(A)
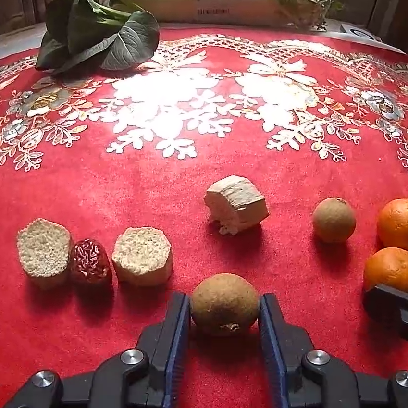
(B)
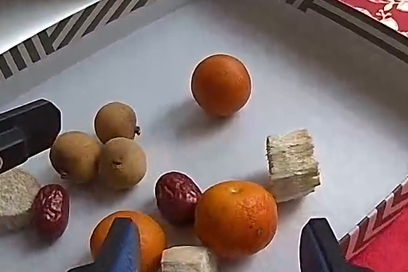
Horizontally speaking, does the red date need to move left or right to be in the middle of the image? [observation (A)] right
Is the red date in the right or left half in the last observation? left
